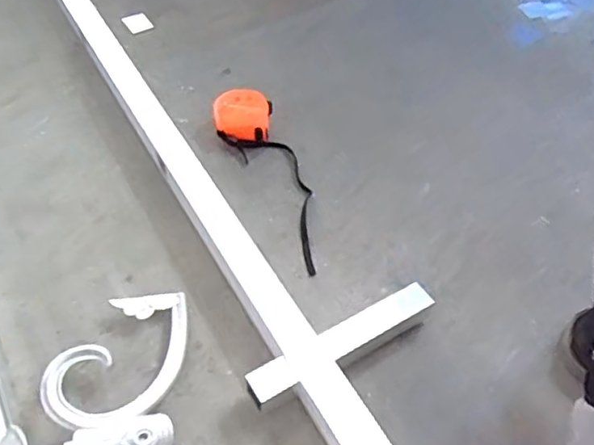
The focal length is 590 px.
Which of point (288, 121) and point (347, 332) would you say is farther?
point (288, 121)

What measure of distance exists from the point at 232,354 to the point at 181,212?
0.551 feet

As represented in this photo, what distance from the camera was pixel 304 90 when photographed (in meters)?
0.774

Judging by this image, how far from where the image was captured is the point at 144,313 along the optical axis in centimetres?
52.2

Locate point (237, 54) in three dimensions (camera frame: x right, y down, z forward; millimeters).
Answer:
(-82, -231, 809)

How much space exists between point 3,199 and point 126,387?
0.866ft

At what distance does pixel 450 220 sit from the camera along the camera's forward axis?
0.624 m

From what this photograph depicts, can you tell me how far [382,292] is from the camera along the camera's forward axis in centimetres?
56.4

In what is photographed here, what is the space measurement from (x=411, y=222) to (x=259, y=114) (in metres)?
0.211

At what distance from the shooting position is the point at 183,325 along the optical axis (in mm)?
520

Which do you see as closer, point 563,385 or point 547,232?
point 563,385

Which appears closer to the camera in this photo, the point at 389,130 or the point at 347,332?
the point at 347,332

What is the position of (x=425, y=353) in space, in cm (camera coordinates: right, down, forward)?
(11.3, 11.4, 52.3)

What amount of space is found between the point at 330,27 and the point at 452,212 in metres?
0.395

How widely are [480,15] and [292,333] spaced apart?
2.041 ft

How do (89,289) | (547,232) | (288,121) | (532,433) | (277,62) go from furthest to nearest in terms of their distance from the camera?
(277,62), (288,121), (547,232), (89,289), (532,433)

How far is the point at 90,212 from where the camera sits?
617mm

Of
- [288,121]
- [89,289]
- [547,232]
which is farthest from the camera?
[288,121]

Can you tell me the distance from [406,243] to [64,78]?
0.469 m

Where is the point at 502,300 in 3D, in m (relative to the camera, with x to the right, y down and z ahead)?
(0.193, 0.073, 0.559)

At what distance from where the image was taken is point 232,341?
0.528m

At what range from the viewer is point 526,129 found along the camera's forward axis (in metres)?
0.714

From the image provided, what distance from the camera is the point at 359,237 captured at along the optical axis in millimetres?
600
